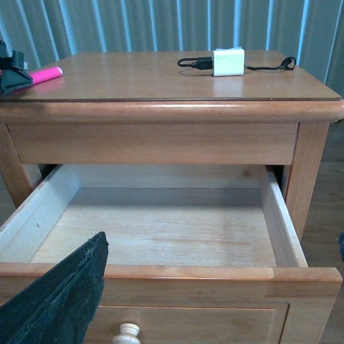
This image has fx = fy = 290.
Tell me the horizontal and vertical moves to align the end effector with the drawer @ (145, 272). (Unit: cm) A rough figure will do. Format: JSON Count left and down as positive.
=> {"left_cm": 5, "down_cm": 12}
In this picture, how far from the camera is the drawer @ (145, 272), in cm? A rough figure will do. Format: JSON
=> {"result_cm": 24}
